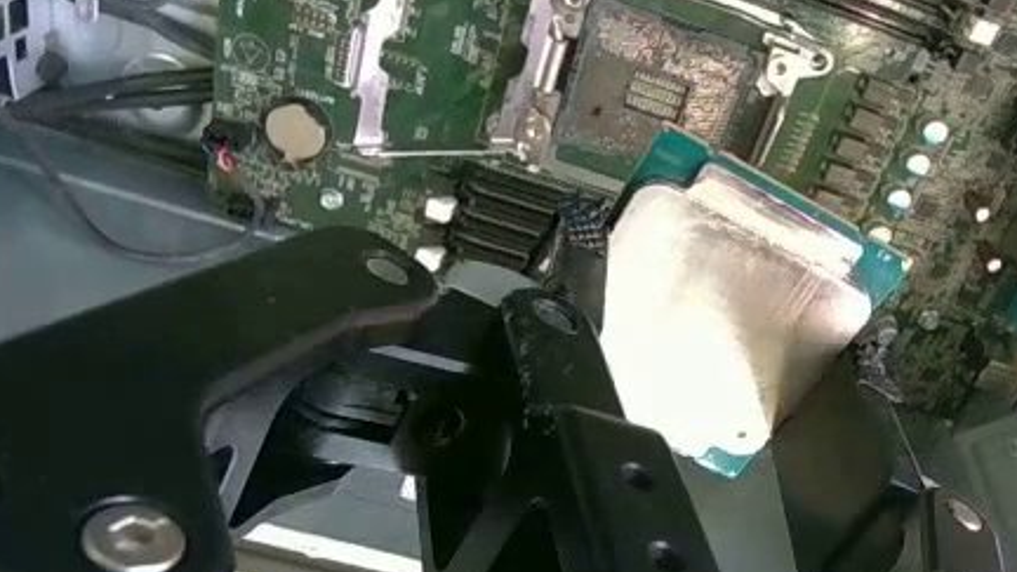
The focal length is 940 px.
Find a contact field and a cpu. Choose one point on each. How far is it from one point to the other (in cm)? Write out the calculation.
Contact field: pixel (707, 71), depth ≈ 30.5 cm
Cpu: pixel (735, 311), depth ≈ 14.5 cm
Offset in the image plane ≈ 9.0 cm
Depth offset = 30.5 - 14.5 = 16.0 cm
Straight-line distance = √(offset in the image plane² + depth offset²) = √(9.0² + 16.0²) = 18.4 cm
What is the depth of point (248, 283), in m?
0.090
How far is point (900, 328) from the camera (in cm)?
36.5
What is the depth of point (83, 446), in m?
0.065
